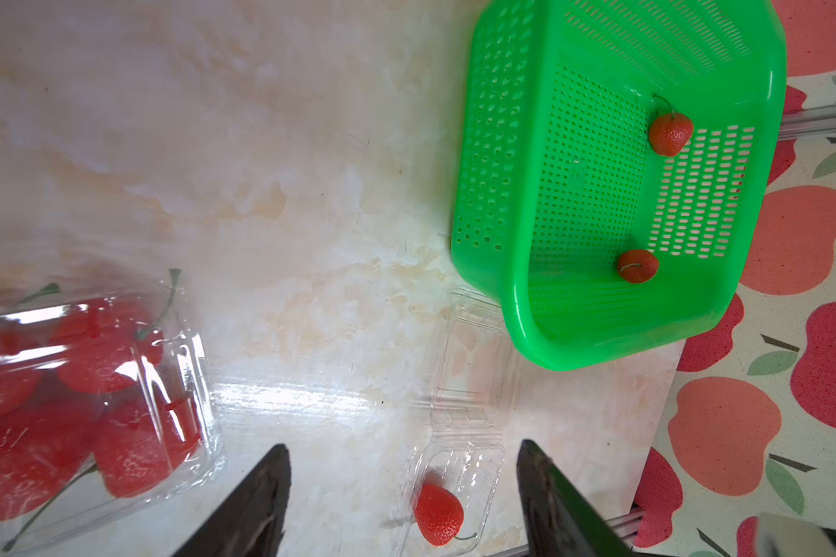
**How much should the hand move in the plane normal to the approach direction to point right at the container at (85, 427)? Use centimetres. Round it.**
It's 13 cm to the left and 2 cm down in the gripper's frame.

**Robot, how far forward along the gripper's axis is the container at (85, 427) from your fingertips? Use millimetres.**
28 mm from the fingertips.

